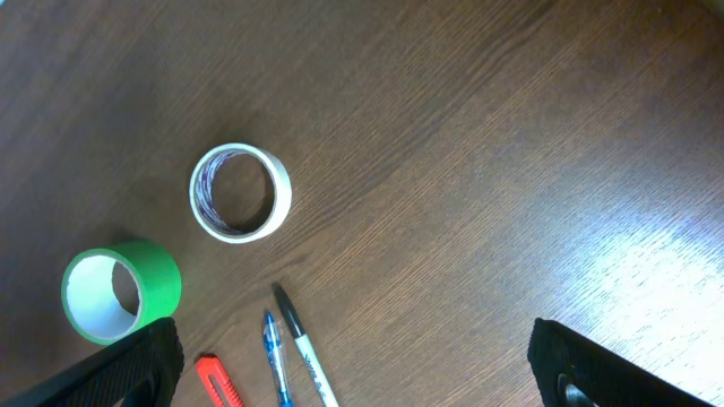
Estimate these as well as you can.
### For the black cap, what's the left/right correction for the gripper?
0.07 metres left

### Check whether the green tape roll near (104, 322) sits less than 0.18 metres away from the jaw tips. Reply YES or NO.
NO

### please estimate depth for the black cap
Roughly 0.34 metres

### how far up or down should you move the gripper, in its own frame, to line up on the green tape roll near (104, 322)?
0.18 metres down

